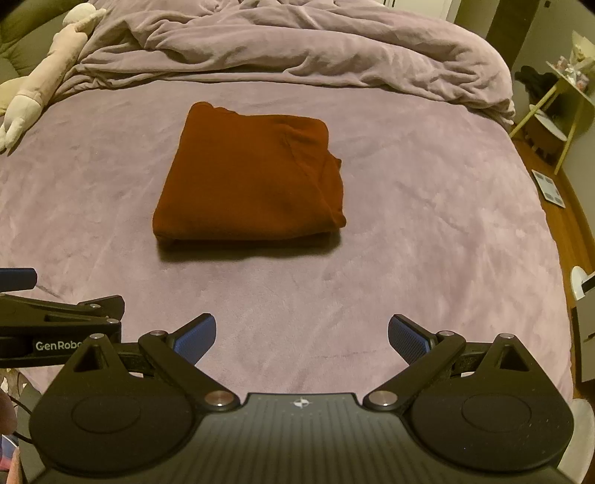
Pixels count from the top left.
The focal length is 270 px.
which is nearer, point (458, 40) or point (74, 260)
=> Point (74, 260).
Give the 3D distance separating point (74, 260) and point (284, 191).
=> 32.5 cm.
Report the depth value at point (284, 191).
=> 31.3 cm.
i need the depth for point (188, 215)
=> 29.1 cm.
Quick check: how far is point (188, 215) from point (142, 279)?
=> 10.4 cm.
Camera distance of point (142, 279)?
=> 30.2 cm.
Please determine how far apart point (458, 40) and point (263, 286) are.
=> 79.5 cm.
